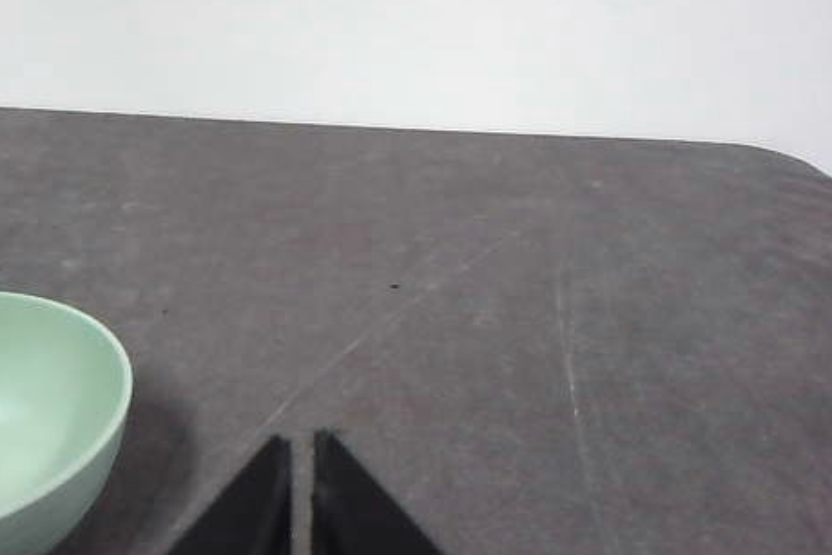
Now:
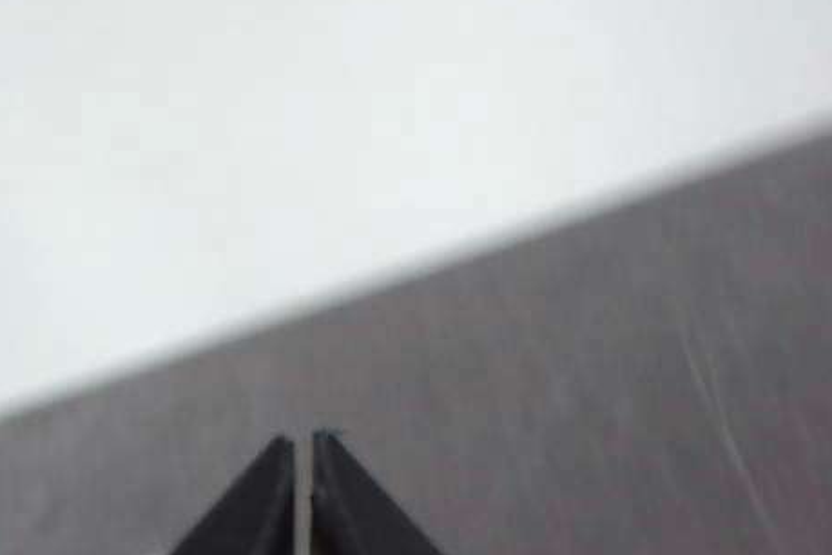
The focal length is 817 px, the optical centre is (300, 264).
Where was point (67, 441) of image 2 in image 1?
out of view
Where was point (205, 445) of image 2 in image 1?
[66, 231]
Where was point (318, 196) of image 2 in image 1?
[260, 33]
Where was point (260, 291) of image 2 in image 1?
[165, 105]
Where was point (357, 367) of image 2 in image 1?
[244, 212]
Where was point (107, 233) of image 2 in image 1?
out of view
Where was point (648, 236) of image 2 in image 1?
[552, 195]
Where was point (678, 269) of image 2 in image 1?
[571, 232]
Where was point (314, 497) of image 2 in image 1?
on the gripper
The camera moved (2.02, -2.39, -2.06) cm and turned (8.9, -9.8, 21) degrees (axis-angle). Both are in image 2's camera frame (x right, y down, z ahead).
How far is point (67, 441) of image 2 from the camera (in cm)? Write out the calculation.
In image 1: out of view, so can't triangulate
Estimated depth ≈ 62.9 cm
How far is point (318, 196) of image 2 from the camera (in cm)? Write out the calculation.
In image 1: (260, 33)
Lens distortion: small
With the camera's turn undone = (260, 33) rotated by (-8.9, 9.8, -21) degrees = (341, 167)
Disparity in y = 167 − 196 = -29 px
Pixels from centre = 167 − 264 = -97 px
Depth = (focal length × move down − pixels from centre × move ahead) / disparity = (817 × (-2.39) − (-97) × (-2.06)) / (-29) = (-1952.63 − 199.82) / (-29) = -2152.45 / (-29) = 74.2 cm
